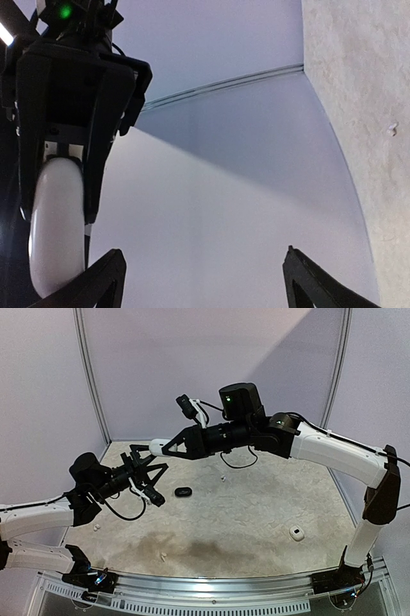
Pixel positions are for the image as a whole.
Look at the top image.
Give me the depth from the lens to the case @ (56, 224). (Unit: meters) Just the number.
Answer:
0.067
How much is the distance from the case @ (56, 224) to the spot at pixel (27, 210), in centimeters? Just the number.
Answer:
1.6
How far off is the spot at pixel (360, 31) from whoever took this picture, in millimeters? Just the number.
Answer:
306
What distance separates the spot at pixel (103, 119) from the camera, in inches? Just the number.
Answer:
3.9
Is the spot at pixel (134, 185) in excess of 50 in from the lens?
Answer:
no
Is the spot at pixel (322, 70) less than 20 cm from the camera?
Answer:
no
